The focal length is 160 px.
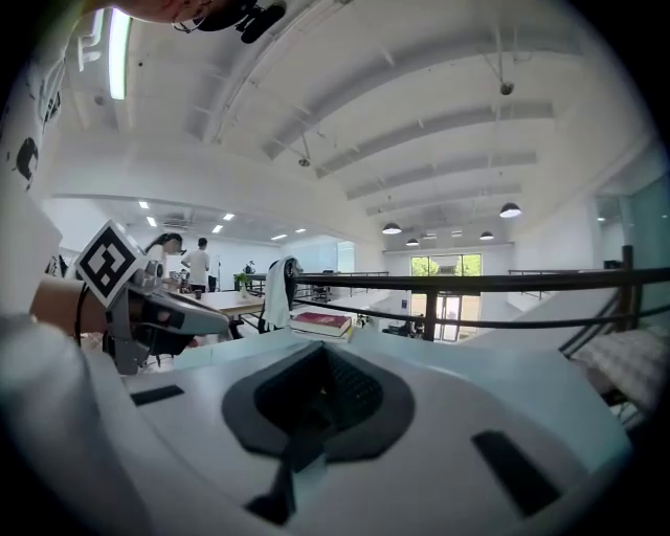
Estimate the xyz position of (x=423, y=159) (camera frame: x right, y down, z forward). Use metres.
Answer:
(2.403, -2.765, 3.252)

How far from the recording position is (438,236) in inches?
219.63

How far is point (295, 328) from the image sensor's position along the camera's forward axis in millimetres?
780

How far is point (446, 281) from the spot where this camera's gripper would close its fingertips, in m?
0.796

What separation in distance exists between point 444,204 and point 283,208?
5.425 meters

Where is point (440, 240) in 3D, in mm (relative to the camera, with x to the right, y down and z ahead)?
(4403, -1068, 5521)

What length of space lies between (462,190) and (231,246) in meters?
8.510

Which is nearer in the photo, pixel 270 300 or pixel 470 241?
pixel 270 300

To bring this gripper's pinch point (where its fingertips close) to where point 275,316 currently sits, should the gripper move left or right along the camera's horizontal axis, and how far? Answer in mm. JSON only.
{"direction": "left", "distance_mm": 371}

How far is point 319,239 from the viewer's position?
645.8cm

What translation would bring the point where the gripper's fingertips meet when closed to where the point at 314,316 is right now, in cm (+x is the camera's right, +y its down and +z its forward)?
(-7.9, 22.2, 73.9)

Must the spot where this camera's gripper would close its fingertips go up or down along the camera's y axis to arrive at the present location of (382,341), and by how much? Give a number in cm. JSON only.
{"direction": "down", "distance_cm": 28.0}

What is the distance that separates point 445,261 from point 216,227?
9.110m

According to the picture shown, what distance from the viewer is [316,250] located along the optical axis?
6416 millimetres

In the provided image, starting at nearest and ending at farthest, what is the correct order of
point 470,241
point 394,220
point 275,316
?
point 275,316
point 470,241
point 394,220

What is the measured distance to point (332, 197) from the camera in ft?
15.694

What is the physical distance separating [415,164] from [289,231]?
15.745 ft

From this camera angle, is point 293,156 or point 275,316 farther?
point 293,156

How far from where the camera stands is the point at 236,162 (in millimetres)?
2643

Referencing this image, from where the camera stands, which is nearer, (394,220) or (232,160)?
(232,160)

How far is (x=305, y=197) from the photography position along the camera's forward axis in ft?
13.109

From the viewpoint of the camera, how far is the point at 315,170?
3868 millimetres

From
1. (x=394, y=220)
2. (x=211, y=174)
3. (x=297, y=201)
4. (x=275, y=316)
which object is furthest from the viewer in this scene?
(x=394, y=220)

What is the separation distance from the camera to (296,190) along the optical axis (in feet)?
12.465

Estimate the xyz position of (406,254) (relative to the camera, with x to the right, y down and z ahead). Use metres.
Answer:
(3.236, -0.508, 6.266)

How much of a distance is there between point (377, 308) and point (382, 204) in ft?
14.381

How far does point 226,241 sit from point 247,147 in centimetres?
415.4
